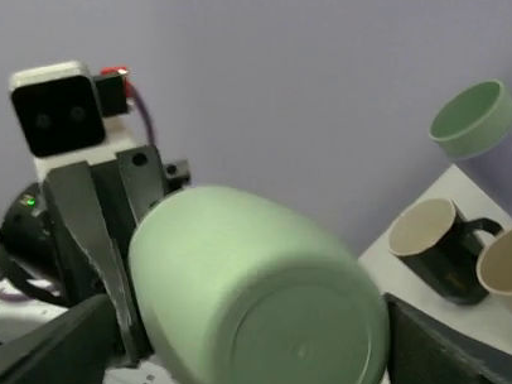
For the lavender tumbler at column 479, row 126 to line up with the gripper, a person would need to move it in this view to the left.
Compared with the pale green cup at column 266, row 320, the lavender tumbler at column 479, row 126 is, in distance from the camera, farther.
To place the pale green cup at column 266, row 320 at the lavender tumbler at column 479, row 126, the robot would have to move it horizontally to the right in the image.
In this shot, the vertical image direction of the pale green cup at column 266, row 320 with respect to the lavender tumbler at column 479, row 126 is down.
